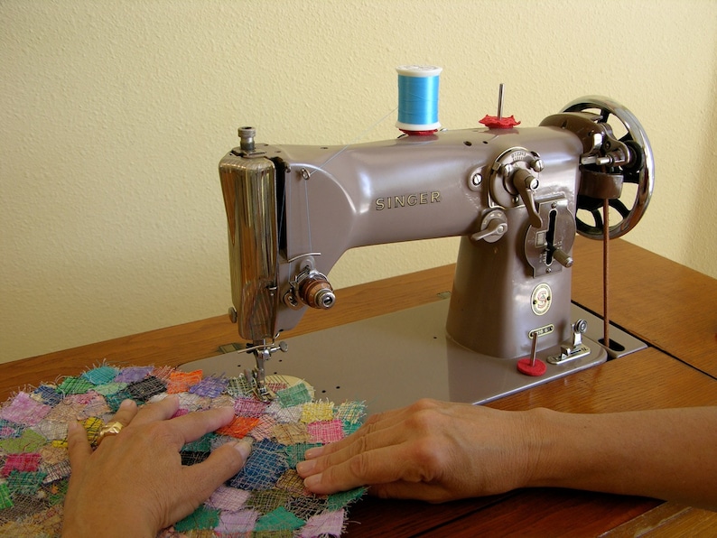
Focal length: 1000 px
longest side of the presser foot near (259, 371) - 0.041 m.
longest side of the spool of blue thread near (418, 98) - 0.052 m.
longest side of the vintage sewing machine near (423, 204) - 0.401 m.
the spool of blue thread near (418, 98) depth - 0.773 m.
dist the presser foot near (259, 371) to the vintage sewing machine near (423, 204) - 0.180 m.
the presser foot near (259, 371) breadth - 0.014 m.
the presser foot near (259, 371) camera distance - 0.758 m.
